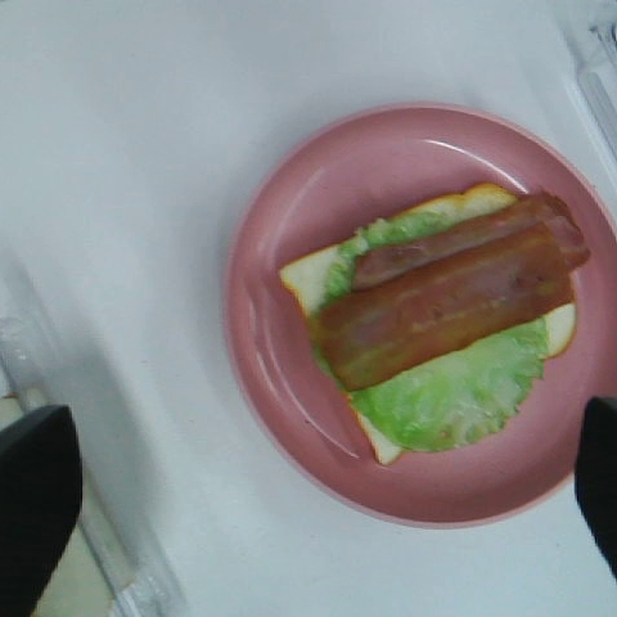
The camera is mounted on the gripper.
After spinning the image a full circle, would the sandwich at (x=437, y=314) lie right or left of centre?
A) left B) right
B

As the wrist camera sees it, which direction, left or right, takes the gripper away from contact with the sandwich?
A) right B) left
B

